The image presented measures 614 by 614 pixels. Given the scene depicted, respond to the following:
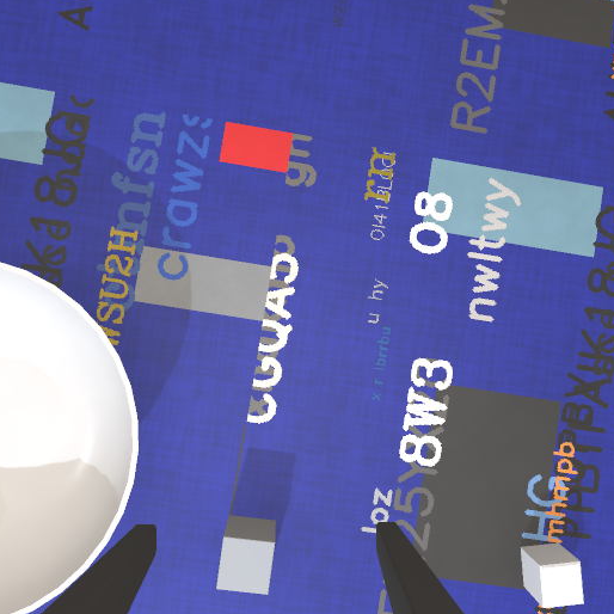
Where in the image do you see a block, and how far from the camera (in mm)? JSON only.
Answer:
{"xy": [552, 575], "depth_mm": 284}

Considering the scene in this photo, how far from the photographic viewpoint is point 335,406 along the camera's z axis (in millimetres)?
304

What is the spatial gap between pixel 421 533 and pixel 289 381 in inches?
5.01

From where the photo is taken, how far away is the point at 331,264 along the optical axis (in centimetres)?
30.5

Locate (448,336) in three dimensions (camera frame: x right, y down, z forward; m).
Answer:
(0.091, 0.019, 0.308)

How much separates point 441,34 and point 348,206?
0.423ft

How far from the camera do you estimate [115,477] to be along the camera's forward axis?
0.269 m

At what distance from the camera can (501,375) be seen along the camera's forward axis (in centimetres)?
31.0

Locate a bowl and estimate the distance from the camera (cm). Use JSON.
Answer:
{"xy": [41, 441], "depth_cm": 29.0}

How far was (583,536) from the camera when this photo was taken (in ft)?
1.021

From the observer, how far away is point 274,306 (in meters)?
0.302

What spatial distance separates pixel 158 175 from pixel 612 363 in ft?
1.038

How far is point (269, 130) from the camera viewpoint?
303 mm

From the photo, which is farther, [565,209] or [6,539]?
[565,209]

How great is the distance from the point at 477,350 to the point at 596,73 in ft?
0.657

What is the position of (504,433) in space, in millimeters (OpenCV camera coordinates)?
(127, 81, 309)

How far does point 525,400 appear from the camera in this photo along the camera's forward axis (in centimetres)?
31.0

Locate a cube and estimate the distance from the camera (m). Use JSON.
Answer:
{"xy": [246, 554], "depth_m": 0.271}
